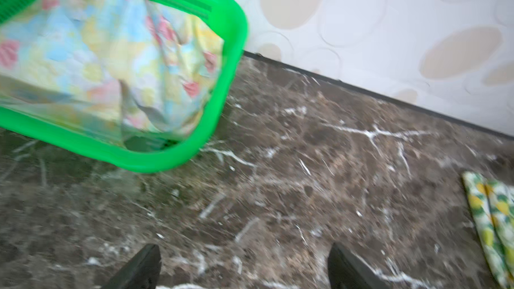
Operator: left or right to line up w/ the green perforated basket at <231, 66>?
Robot: Left.
Operator: Along the direction of approach, how far does the green perforated basket at <231, 66> lie ahead of the tips?
Robot: 0.178 m.
